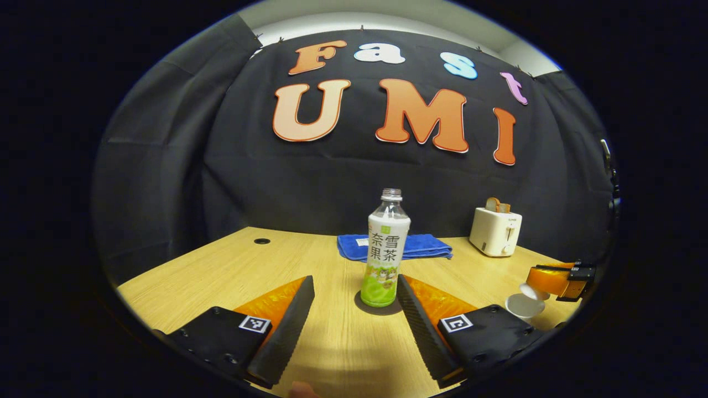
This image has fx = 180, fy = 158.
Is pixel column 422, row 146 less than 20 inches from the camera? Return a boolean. false
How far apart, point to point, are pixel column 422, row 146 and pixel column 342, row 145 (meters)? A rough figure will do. approx. 0.32 meters
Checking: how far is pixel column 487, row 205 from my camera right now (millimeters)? approx. 570 millimeters
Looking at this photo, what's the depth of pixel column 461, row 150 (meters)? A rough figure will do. approx. 0.64 meters
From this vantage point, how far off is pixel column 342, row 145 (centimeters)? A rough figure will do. approx. 64 centimeters
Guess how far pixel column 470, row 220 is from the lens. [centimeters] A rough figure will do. approx. 69 centimeters
